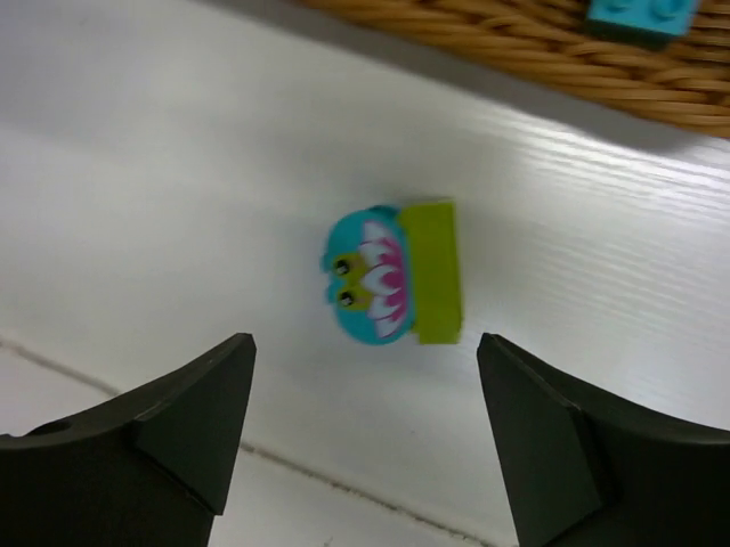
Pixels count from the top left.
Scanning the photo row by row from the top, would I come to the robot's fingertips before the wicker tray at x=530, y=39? No.
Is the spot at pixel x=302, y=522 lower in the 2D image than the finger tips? Yes.
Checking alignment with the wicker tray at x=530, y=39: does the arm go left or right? My answer: right.
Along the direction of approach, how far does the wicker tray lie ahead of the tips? The wicker tray is 69 mm ahead.
